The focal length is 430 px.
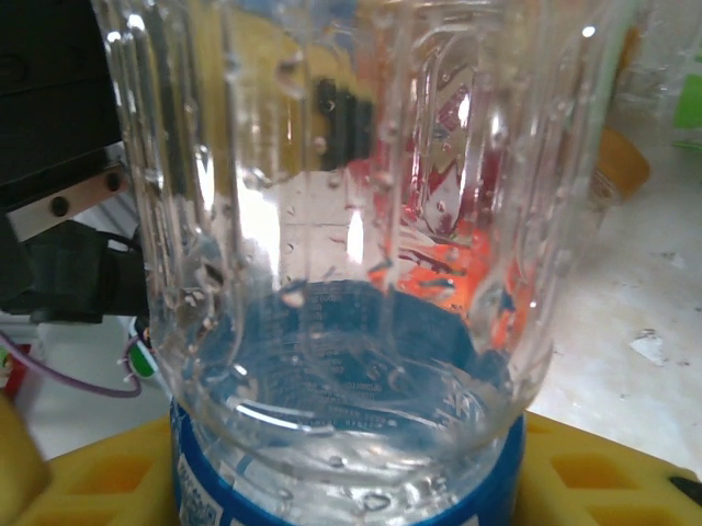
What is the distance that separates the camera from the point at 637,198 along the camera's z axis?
215 mm

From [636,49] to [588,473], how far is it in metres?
0.185

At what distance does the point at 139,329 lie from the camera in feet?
1.637

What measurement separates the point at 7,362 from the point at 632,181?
0.872 m

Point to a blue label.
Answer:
[342,329]

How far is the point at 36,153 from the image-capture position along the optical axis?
11.0 centimetres

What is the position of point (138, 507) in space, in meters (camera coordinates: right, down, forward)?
(-0.030, 0.034, 0.060)

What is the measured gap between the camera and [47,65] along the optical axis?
0.354 feet

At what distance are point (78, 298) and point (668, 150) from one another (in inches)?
16.35

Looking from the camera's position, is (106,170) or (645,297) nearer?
(106,170)

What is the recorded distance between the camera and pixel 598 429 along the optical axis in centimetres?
21.3

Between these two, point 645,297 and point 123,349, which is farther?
point 123,349

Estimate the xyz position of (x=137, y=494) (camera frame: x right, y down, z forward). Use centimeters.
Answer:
(-3.1, 3.3, 6.1)

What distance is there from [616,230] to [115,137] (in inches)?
8.95

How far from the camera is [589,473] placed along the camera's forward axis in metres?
0.071

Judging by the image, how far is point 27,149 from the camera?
108 millimetres

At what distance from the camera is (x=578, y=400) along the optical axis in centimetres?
21.9

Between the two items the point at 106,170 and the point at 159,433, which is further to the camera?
the point at 106,170
